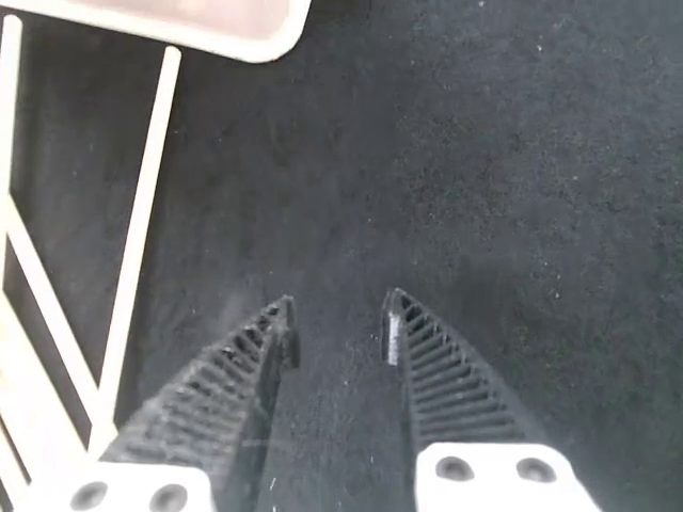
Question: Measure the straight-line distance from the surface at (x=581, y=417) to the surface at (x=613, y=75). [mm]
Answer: 126mm

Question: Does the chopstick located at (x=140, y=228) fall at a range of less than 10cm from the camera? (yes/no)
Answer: no

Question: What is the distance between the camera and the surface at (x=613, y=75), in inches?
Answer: 7in

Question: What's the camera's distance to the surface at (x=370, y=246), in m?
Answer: 0.17m

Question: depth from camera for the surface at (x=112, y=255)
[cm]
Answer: 18cm

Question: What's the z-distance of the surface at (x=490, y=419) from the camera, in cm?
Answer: 9cm

